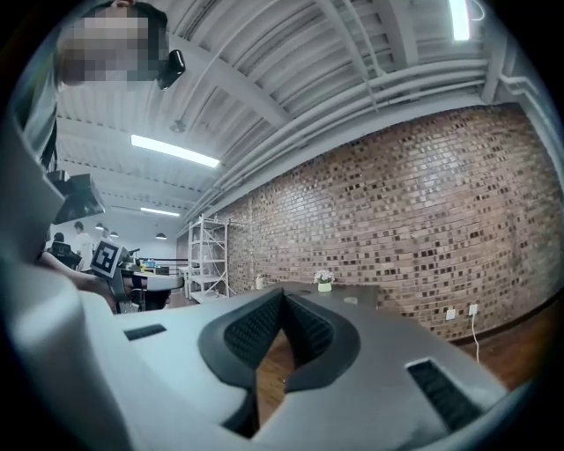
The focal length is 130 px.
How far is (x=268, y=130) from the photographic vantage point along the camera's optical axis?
5.820 ft

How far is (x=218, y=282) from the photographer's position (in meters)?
2.520

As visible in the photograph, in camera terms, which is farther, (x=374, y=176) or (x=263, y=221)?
(x=263, y=221)

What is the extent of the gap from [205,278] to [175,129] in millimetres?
2646

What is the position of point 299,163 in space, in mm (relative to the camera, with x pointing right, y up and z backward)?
(236, 844, -1805)

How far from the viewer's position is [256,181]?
2384 mm

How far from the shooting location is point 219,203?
10.953 feet

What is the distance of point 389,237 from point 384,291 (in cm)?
50.3

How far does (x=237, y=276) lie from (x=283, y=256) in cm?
125.6

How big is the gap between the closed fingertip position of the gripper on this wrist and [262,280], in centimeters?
111.9

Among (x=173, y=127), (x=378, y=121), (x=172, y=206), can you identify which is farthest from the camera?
(x=172, y=206)

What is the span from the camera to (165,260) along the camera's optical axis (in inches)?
143.56

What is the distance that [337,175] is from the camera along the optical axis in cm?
143.4

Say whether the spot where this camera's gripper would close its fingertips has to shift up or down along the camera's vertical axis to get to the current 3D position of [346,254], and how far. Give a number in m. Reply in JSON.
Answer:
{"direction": "down", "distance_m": 0.276}

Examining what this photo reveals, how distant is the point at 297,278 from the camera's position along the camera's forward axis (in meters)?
1.590

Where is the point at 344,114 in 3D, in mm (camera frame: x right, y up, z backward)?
(662, 1168, -1121)

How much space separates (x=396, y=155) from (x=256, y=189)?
2.115 metres

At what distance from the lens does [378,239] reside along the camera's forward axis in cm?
108.7

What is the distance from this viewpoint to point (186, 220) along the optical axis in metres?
4.395

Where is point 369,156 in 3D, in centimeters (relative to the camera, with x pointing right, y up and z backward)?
(94.2, 71.4, -120.1)

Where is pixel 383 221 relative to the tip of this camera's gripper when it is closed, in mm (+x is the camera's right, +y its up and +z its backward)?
(957, 58, -965)

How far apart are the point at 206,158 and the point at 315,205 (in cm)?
153.8

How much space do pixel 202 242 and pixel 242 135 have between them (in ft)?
6.709

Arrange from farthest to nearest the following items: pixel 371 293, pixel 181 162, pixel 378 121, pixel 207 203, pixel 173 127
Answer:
1. pixel 207 203
2. pixel 181 162
3. pixel 378 121
4. pixel 173 127
5. pixel 371 293

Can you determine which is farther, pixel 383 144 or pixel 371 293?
pixel 383 144

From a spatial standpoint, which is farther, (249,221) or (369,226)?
(249,221)

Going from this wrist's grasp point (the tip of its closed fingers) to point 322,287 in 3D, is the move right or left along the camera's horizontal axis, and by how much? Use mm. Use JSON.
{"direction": "right", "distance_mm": 378}
